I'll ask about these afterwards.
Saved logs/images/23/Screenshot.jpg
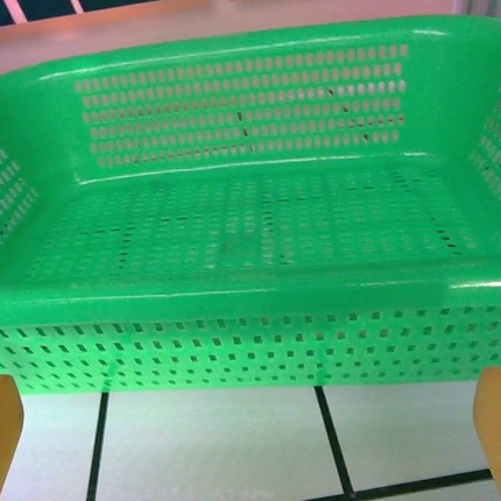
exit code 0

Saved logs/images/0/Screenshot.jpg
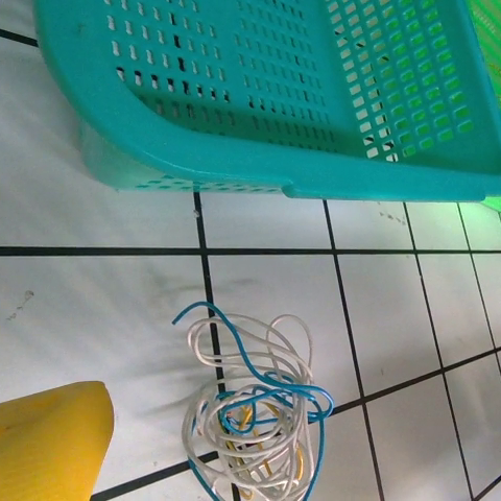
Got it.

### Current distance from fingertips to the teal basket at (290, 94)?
Straight-line range from the fingertips to the teal basket at (290, 94): 9.8 inches.

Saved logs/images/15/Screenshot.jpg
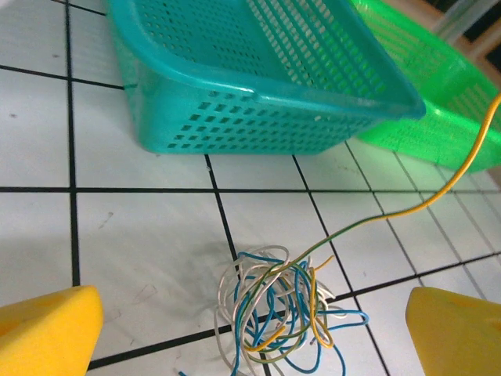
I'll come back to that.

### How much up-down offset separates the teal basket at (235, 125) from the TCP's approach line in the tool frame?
To line the gripper up with the teal basket at (235, 125) in its own frame, it must move 0.7 inches up.

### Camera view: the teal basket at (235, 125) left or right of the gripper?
To line up with the teal basket at (235, 125), the gripper must shift left.

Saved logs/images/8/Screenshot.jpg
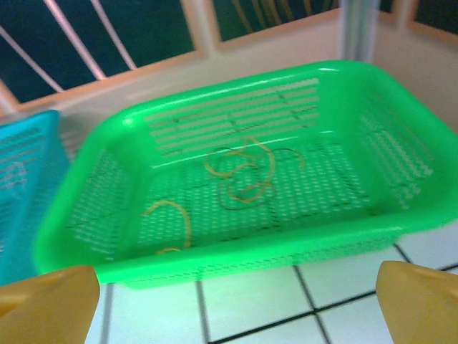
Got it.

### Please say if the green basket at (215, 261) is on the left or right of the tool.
To bring the tool in line with the green basket at (215, 261), nudge it left.

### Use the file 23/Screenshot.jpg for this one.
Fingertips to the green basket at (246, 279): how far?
The distance separating the green basket at (246, 279) from the fingertips is 1.5 inches.

